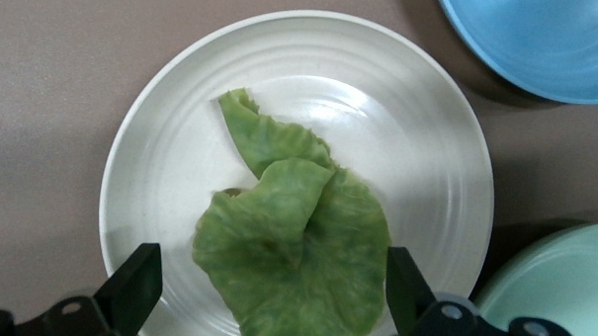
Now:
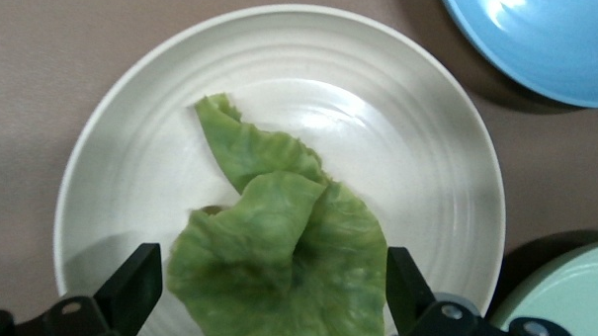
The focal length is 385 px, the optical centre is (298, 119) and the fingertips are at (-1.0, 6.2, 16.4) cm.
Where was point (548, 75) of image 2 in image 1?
[534, 73]
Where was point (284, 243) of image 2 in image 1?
[296, 221]
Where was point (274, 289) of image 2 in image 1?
[287, 261]
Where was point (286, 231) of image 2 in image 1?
[299, 211]
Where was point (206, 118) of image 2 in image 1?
[228, 110]
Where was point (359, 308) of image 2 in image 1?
[362, 281]
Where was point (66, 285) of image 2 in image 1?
[108, 254]
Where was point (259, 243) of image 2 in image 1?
[275, 221]
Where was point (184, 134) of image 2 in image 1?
[208, 124]
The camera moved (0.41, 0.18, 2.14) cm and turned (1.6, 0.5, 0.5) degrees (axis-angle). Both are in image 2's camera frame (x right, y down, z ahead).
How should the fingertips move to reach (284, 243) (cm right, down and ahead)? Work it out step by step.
In image 1: (296, 221)
Lens distortion: small
Without the rotation = (296, 221) rotated by (-1.6, -0.5, -0.5) degrees = (294, 233)
Disparity in x = 294 - 284 = 10 px
Pixels from centre = 294 - 298 = -4 px
Depth = (focal length * move right - pixels from centre * move ahead) / disparity = (385 * 0.41 - (-4) * 2.14) / 10 = (157.85 - (-8.56)) / 10 = 166.41 / 10 = 16.6 cm
Right of the camera = (x - centre x) * depth / focal length = (284 - 298) * 16.6 / 385 = -0.6 cm
Down from the camera = (y - centre y) * depth / focal length = (243 - 119) * 16.6 / 385 = 5.3 cm
Offset = (right, down, depth) - fingertips = (-0.6, 5.3, 16.6) - (-1.0, 6.2, 16.4) = (0.4, -0.9, 0.2) cm
Between the fingers? yes
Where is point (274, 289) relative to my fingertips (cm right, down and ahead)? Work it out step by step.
In image 1: (287, 261)
Lens distortion: small
Without the rotation = (287, 261) rotated by (-1.6, -0.5, -0.5) degrees = (285, 273)
Disparity in y = 273 - 289 = -16 px
Pixels from centre = 273 - 119 = 154 px
Depth = (focal length * move down - pixels from centre * move ahead) / disparity = (385 * 0.18 - 154 * 2.14) / (-16) = (69.3 - 329.56) / (-16) = -260.26 / (-16) = 16.3 cm
Right of the camera = (x - centre x) * depth / focal length = (274 - 298) * 16.3 / 385 = -1.0 cm
Down from the camera = (y - centre y) * depth / focal length = (289 - 119) * 16.3 / 385 = 7.2 cm
Offset = (right, down, depth) - fingertips = (-1.0, 7.2, 16.3) - (-1.0, 6.2, 16.4) = (0.0, 1.0, -0.1) cm
Between the fingers? yes
